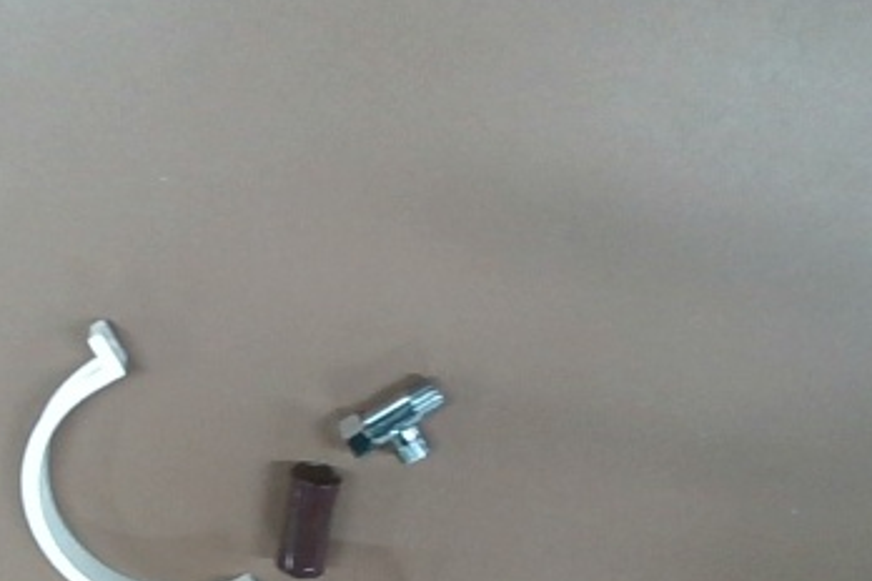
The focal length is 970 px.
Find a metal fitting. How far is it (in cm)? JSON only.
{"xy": [392, 424], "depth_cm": 54.0}
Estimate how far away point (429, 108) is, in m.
0.501
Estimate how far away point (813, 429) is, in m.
0.585
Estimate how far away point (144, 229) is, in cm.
50.8
